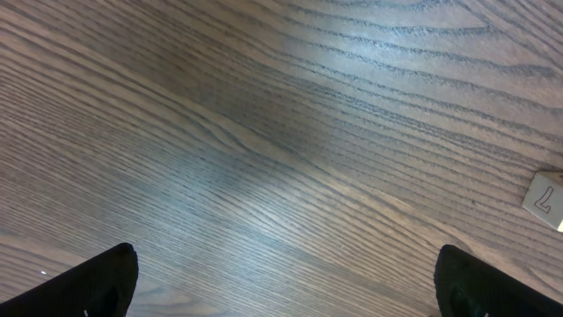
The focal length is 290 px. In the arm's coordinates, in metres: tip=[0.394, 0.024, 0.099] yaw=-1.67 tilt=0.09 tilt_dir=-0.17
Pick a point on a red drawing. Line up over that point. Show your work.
Red drawing: pixel (544, 207)
Spot straight below the gripper: (280, 151)
Error right in the picture ≈ 0.178 m
Error up in the picture ≈ -0.032 m
Picture right, in the arm's axes = (cos(yaw), sin(yaw)) = (cos(-1.67), sin(-1.67)) = (-0.099, -0.995)
Picture up, in the arm's axes = (-sin(yaw), cos(yaw)) = (0.995, -0.099)
Move = error right × picture right + error up × picture up = 0.178 × (-0.099, -0.995) + (-0.032) × (0.995, -0.099) = (-0.049, -0.174) m
New position = tip + move = (0.394, 0.024) + (-0.049, -0.174) = (0.345, -0.150) m
Distance to move = √((-0.049)² + (-0.174)²) = 0.181 m
Lined up before moving (within 0.02 m)? 0.181 ≥ 0.02, so no
